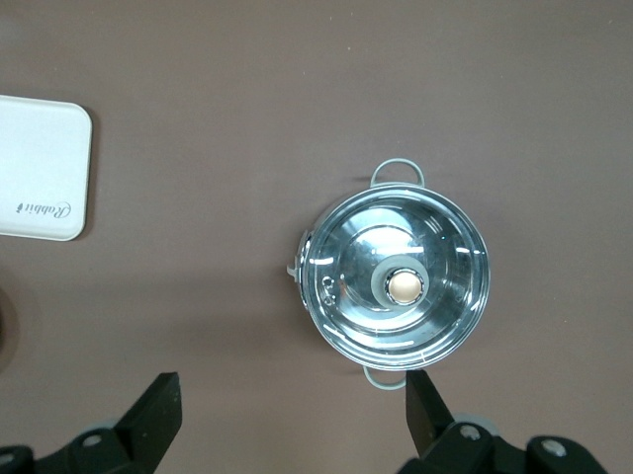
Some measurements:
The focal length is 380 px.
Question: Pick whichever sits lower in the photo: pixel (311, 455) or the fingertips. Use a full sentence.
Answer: Pixel (311, 455) is lower in the photo.

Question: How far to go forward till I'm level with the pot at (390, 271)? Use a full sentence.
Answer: The approach depth from the fingertips to the pot at (390, 271) is about 28.4 cm.

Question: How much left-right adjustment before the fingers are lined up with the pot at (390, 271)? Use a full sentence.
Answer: With respect to the gripper tips, the lateral displacement of the pot at (390, 271) is 9.7 cm right.

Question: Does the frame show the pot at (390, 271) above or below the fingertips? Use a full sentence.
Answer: In the frame, the pot at (390, 271) is above the fingertips.

